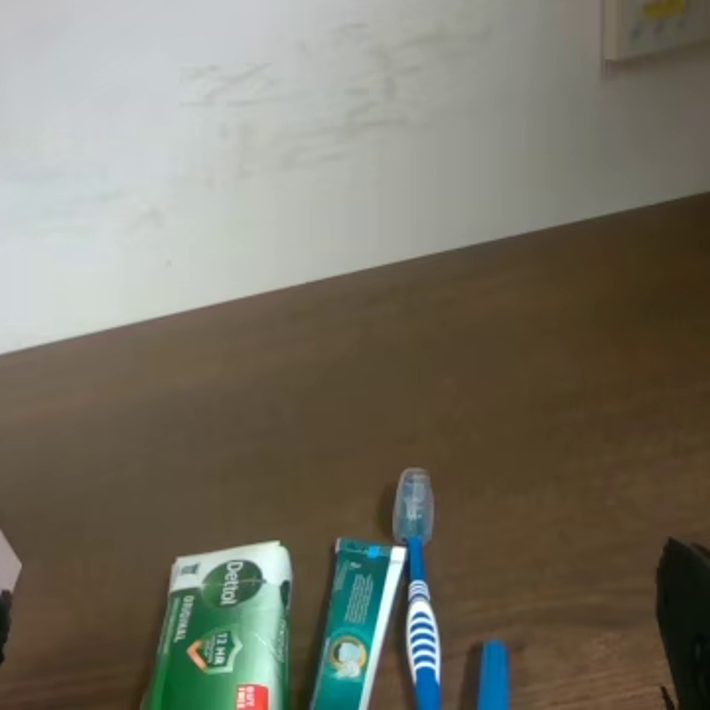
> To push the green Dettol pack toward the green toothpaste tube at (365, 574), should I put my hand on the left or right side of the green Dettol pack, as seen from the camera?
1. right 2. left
2
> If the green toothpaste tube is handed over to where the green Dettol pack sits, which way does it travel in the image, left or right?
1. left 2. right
1
